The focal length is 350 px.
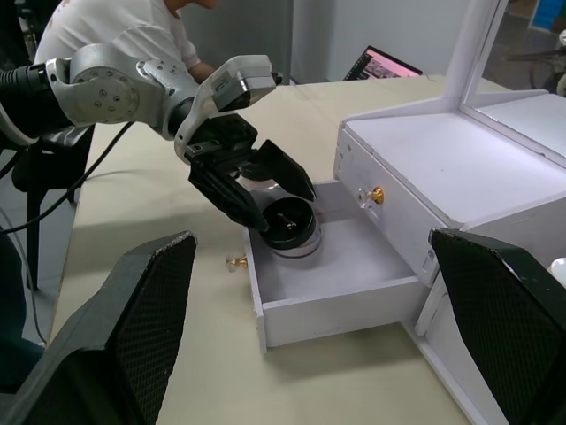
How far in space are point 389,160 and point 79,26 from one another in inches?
36.03

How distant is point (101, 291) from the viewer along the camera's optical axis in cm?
6.5

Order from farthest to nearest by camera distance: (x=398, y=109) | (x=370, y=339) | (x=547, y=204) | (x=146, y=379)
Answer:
(x=398, y=109) > (x=370, y=339) > (x=547, y=204) > (x=146, y=379)

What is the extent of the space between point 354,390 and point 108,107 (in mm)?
297

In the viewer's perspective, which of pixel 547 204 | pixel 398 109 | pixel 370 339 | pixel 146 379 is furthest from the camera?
pixel 398 109

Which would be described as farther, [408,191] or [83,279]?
[83,279]

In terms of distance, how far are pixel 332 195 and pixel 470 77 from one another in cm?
17.0

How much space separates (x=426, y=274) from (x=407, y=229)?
3.3 cm

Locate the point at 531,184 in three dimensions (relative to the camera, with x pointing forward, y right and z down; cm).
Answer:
(23.1, 16.5, -1.6)

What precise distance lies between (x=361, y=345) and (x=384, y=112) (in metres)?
0.203

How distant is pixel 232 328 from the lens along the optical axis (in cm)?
27.4

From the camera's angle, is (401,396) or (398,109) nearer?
(401,396)

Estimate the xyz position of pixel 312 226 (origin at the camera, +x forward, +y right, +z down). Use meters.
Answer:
(0.305, 0.024, 0.015)

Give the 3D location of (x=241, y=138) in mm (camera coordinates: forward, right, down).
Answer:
(300, -37, -61)

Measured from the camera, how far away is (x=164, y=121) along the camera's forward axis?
1.029ft

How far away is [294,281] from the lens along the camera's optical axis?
12.15 inches

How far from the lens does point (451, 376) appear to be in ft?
0.783

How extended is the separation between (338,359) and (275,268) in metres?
0.096

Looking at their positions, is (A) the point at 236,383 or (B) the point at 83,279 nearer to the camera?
(A) the point at 236,383

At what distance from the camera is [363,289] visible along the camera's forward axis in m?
0.237

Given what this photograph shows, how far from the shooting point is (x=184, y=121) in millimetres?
289

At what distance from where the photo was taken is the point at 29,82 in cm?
27.9

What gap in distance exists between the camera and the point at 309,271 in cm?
31.7
